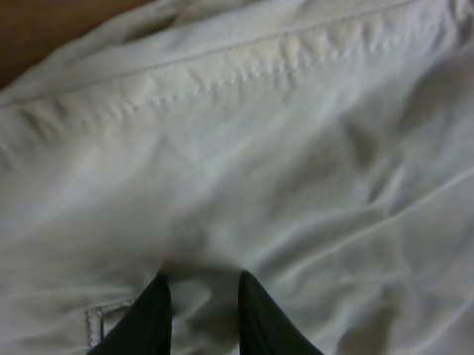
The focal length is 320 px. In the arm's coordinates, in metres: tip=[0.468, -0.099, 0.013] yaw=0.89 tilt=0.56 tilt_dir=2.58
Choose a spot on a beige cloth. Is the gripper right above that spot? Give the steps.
Beige cloth: at (216, 148)
Where the gripper would land: (205, 288)
Gap right in the picture ≈ 0.004 m
Gap up in the picture ≈ 0.043 m
Picture right, in the arm's axes = (cos(yaw), sin(yaw)) = (cos(0.89), sin(0.89)) = (0.629, 0.777)
Picture up, in the arm's axes = (-sin(yaw), cos(yaw)) = (-0.777, 0.629)
Move = gap right * picture right + gap up * picture up = 0.004 * (0.629, 0.777) + 0.043 * (-0.777, 0.629) = (-0.031, 0.030) m
Goal = tip + move = (0.468, -0.099) + (-0.031, 0.030) = (0.437, -0.069) m
Distance to move = sqrt((-0.031)^2 + 0.030^2) = 0.043 m
Lined up (within 0.02 m)? 0.043 >= 0.02, so no
